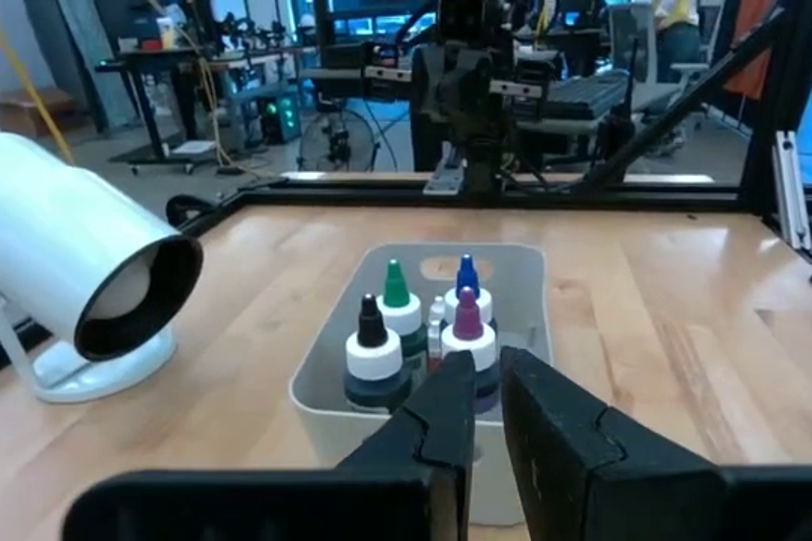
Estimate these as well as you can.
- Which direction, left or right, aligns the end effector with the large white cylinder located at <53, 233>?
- Confirmed: left.
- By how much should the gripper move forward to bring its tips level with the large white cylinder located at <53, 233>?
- 206 millimetres or so.
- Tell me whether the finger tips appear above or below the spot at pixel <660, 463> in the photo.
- In the photo, the finger tips are above the spot at pixel <660, 463>.
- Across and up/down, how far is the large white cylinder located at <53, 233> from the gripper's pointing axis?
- Go 260 millimetres left and 25 millimetres down.
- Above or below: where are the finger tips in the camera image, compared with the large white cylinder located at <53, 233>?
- The finger tips appear below the large white cylinder located at <53, 233> in the camera image.
